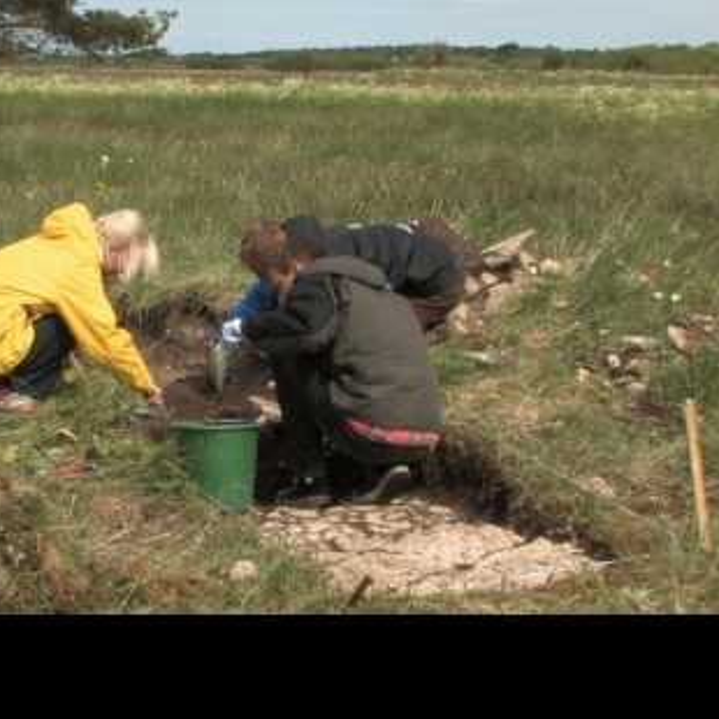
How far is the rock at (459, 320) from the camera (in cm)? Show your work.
Endpoints: (461, 302), (461, 335)
Actual span ≈ 16.0 cm
Apparent span = 335 - 302 = 33 px
Focal length ≈ 1330 px
Distance = focal length × actual span / apparent span = 1330 × 16.0 / 33 = 644.8 cm
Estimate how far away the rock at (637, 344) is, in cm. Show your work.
Endpoints: (622, 342), (657, 342)
Actual span ≈ 15.9 cm
Apparent span = 657 - 622 = 35 px
Distance = focal length × actual span / apparent span = 1330 × 15.9 / 35 = 604.2 cm
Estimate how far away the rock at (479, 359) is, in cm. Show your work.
Endpoints: (464, 358), (499, 359)
Actual span ≈ 15.3 cm
Apparent span = √((499 - 464)² + (359 - 358)²) = 35 px
Distance = focal length × actual span / apparent span = 1330 × 15.3 / 35 = 581.4 cm
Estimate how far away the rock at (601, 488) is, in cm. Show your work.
Endpoints: (583, 478), (616, 496)
Actual span ≈ 13.1 cm
Apparent span = √((616 - 583)² + (496 - 478)²) = 38 px
Distance = focal length × actual span / apparent span = 1330 × 13.1 / 38 = 458.5 cm
